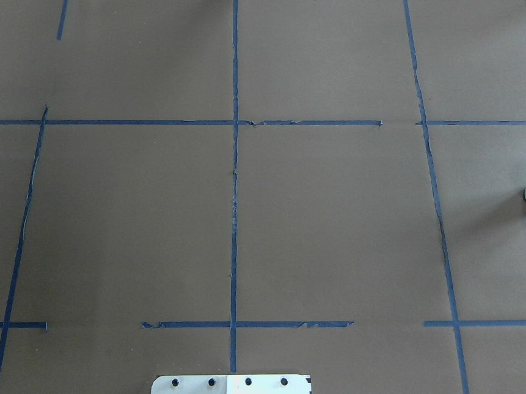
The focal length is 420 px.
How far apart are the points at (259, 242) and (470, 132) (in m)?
0.505
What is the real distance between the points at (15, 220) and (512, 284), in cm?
94.8
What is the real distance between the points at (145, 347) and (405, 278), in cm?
48.8
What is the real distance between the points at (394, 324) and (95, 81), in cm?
78.1
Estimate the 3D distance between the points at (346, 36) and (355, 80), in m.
0.118
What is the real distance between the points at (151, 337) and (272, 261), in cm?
25.3
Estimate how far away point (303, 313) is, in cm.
76.3
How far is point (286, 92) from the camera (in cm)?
92.6
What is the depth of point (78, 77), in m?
0.932
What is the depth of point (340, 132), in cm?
89.2
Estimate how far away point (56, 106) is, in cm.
90.4
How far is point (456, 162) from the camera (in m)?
0.863
